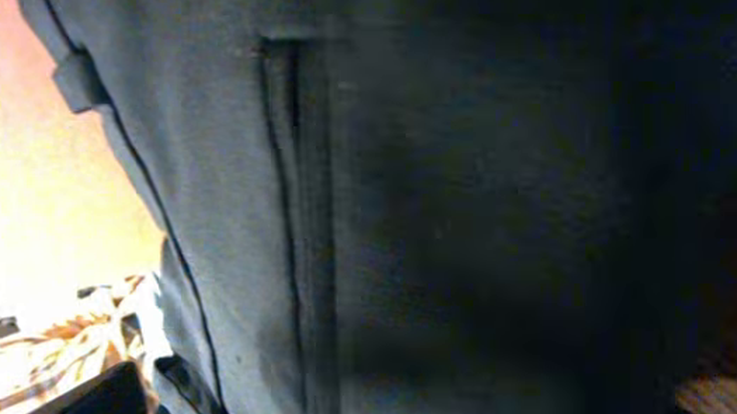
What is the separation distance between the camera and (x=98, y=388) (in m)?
0.078

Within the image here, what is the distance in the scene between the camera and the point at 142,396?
0.304 feet

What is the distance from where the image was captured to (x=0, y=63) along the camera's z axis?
0.324m

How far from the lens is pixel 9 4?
30.7 cm

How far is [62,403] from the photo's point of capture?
7.1cm
